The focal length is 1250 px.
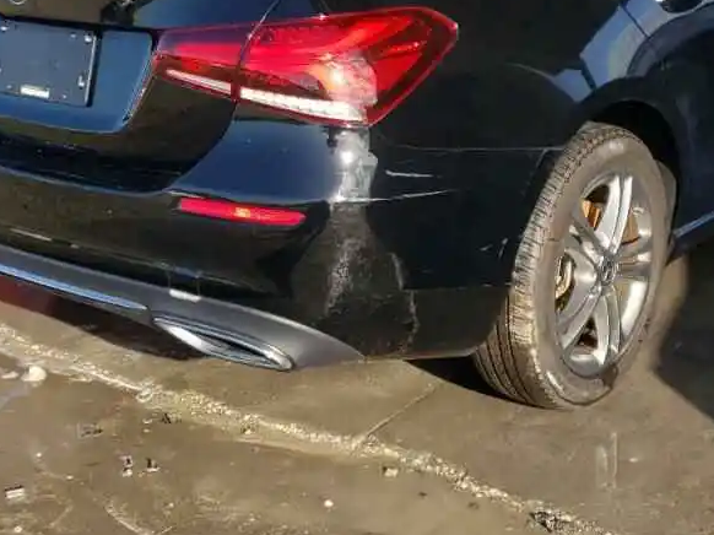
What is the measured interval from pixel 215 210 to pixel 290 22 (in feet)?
1.39

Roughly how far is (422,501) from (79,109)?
119 cm

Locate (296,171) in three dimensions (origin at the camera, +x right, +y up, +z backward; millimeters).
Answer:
(-124, 199, -2597)

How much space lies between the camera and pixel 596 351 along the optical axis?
134 inches

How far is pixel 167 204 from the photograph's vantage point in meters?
2.71

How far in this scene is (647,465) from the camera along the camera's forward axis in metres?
3.09

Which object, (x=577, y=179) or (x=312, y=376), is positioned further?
(x=312, y=376)

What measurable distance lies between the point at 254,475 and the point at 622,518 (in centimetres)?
89

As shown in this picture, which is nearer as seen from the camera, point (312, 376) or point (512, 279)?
point (512, 279)

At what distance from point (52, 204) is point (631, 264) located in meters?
1.54

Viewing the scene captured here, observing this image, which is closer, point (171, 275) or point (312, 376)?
point (171, 275)

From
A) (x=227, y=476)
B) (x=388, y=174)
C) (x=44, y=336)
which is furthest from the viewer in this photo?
(x=44, y=336)

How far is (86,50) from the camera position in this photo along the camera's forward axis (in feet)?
9.24

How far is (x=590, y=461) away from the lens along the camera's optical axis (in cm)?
312

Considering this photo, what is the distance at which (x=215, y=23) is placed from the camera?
2606mm

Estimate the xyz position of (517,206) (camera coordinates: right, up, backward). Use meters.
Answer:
(0.37, 0.14, -2.91)

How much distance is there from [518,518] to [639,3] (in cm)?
135

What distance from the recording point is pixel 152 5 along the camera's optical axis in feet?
8.80

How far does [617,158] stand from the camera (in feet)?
10.5

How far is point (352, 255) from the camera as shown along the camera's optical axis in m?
2.68

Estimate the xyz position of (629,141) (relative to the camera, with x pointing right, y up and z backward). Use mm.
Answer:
(718, 329, -3227)

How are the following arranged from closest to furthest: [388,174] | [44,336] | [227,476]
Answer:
[388,174] < [227,476] < [44,336]

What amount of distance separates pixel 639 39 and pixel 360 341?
3.62ft
